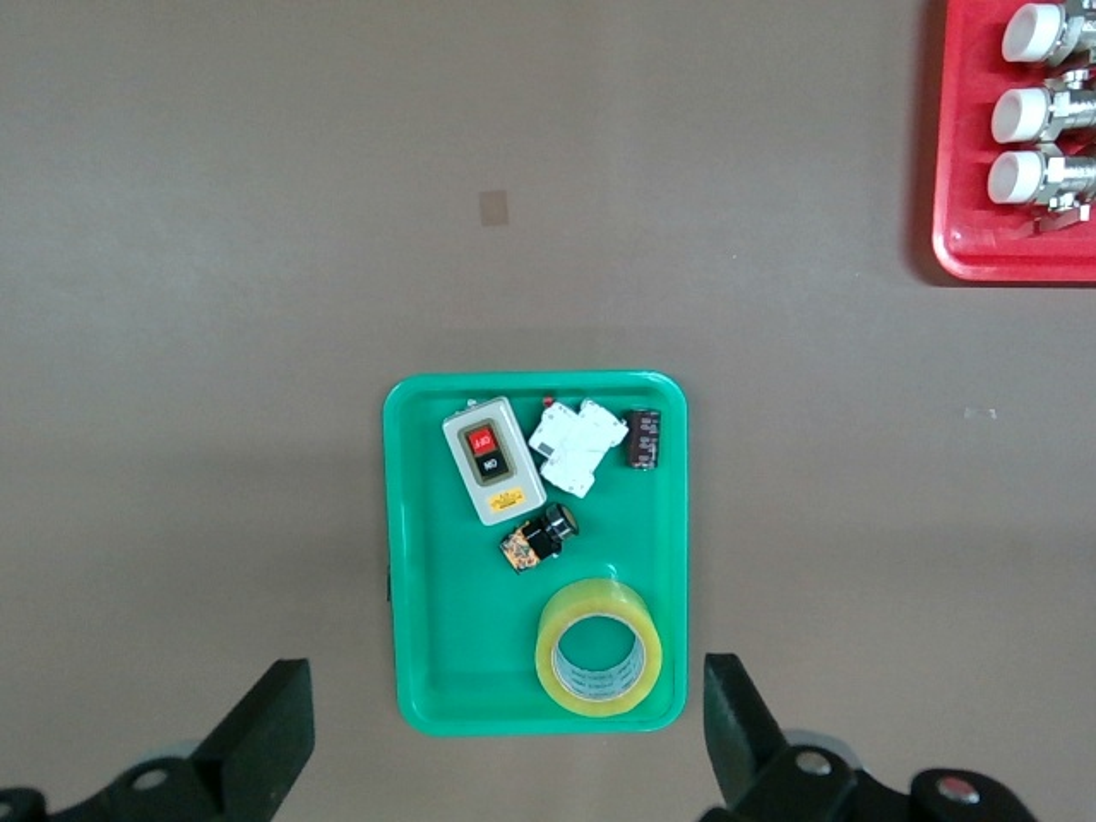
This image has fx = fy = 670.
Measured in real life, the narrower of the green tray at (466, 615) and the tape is the tape.
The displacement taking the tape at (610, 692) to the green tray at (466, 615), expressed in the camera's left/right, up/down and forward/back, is 13.2 cm to the left, 5.9 cm up and 3.4 cm forward.
